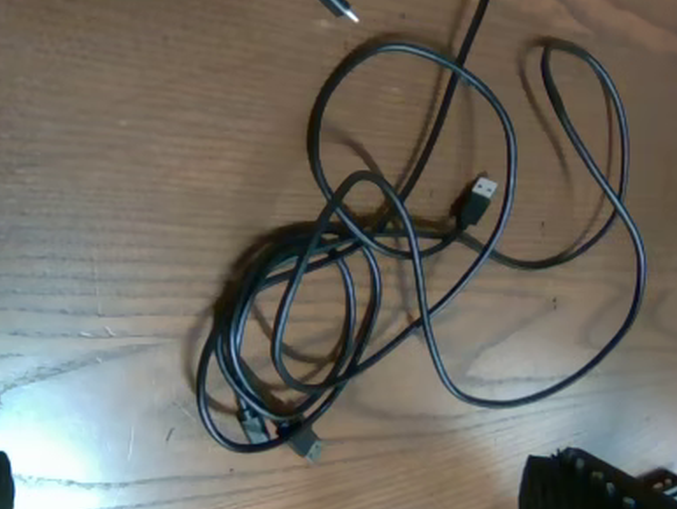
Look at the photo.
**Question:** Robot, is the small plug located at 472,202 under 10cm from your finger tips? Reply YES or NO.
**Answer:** NO

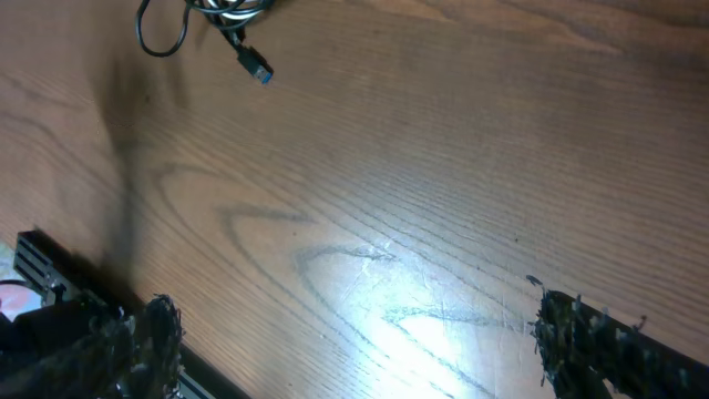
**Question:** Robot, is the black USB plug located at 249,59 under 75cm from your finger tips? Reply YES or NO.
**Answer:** YES

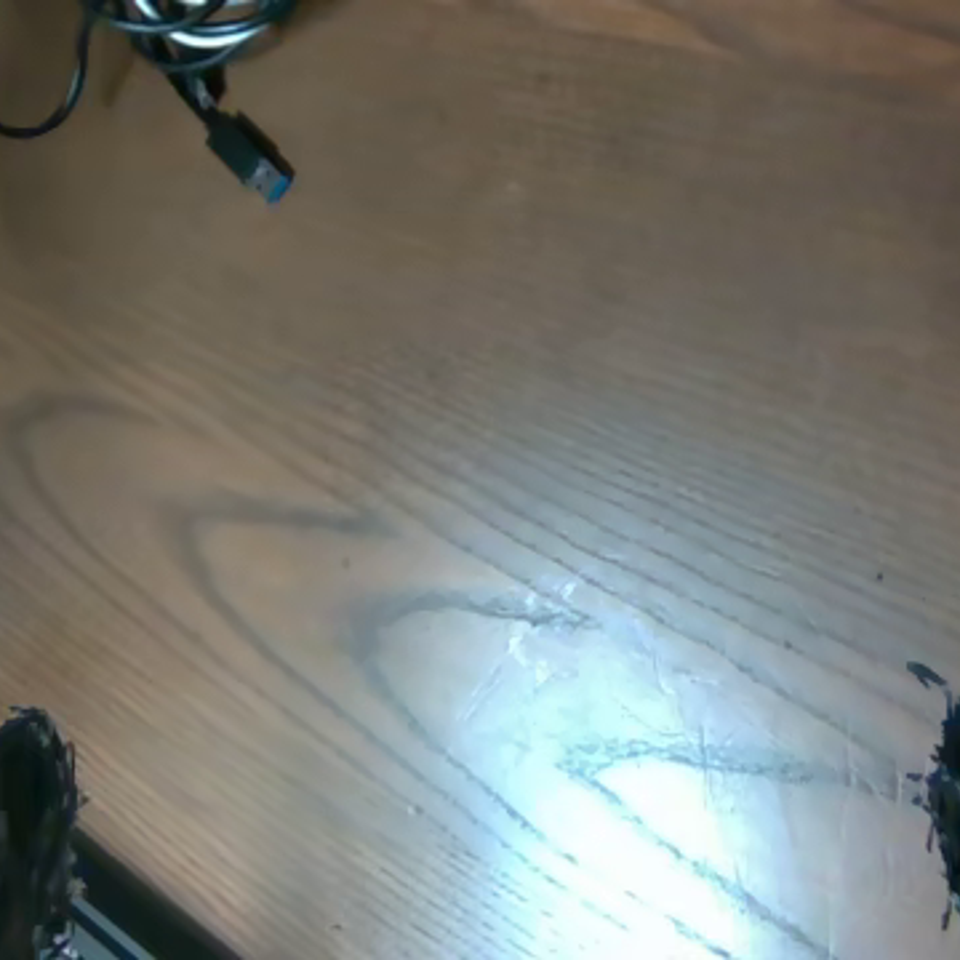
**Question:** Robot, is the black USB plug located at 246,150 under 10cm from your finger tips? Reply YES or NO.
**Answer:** NO

